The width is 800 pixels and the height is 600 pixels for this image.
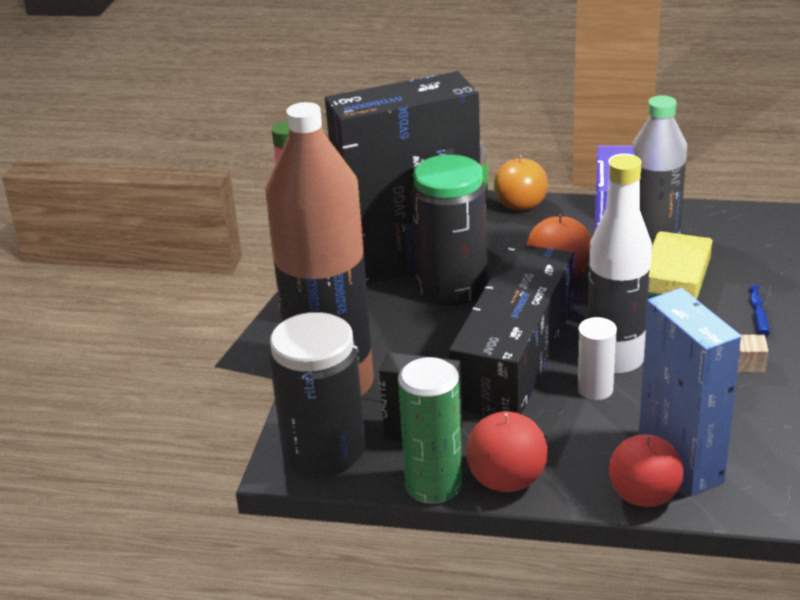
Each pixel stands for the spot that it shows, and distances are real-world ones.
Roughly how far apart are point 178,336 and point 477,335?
1.487 metres

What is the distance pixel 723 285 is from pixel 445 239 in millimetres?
326

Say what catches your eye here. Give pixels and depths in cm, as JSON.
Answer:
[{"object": "bottle", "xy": [661, 168], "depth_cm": 146.9}, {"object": "sponge", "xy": [678, 264], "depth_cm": 144.9}]

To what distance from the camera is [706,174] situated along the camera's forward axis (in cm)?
311.0

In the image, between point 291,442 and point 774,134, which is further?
point 774,134

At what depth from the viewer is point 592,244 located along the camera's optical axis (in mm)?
1283

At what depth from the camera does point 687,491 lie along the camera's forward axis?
1.187 meters

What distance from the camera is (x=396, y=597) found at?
204.2cm

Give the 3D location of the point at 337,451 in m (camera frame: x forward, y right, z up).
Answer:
(1.215, -0.059, -0.142)

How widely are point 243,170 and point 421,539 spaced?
1392 millimetres

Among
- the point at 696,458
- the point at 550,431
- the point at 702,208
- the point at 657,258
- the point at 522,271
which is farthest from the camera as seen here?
the point at 702,208

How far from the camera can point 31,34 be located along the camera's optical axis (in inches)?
160.84

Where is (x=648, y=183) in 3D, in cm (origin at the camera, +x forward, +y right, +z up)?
(148.4, 28.5, 13.4)

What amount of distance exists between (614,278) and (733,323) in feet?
0.662

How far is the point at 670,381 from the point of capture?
1158 millimetres

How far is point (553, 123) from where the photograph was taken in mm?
3378

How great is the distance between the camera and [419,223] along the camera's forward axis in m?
1.411

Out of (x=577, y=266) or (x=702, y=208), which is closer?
(x=577, y=266)
